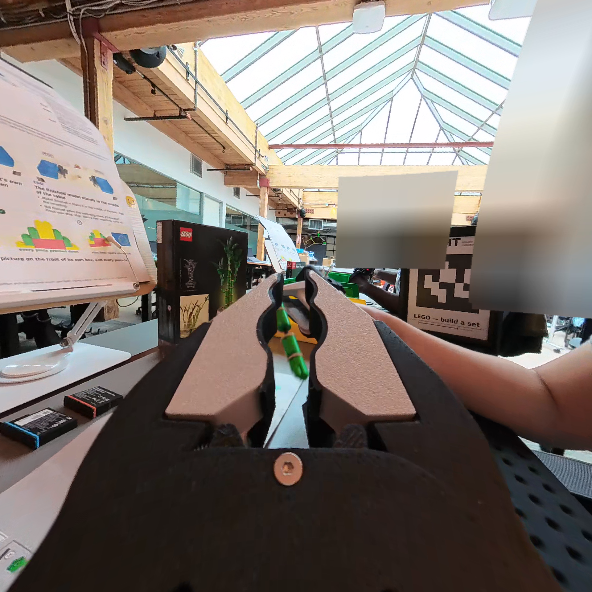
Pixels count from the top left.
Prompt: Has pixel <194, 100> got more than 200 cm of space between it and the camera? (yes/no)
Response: Yes.

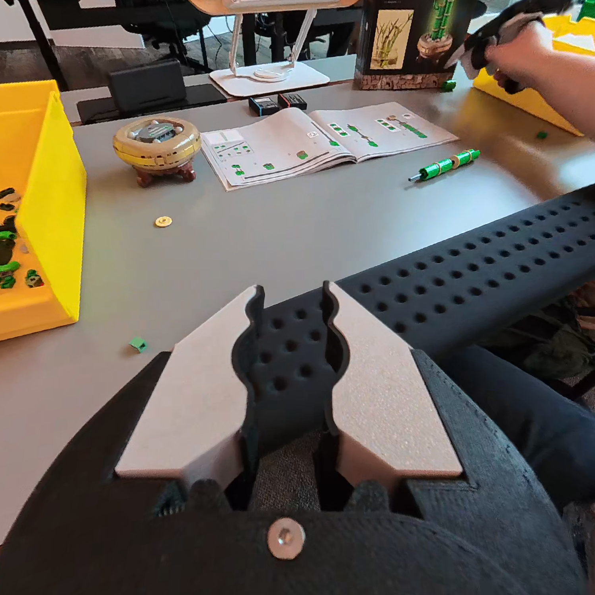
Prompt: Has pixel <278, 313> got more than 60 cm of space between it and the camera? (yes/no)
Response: No.

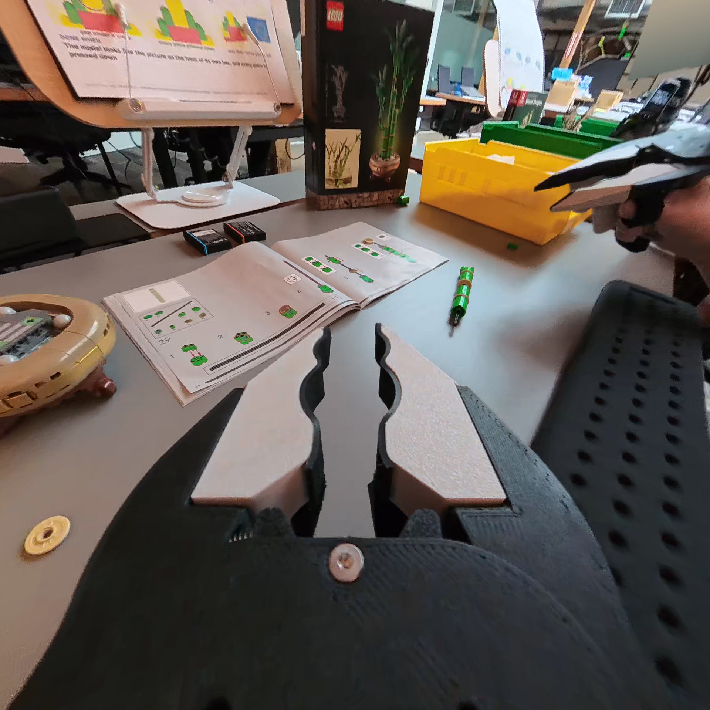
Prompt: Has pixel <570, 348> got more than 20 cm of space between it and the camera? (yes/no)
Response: Yes.

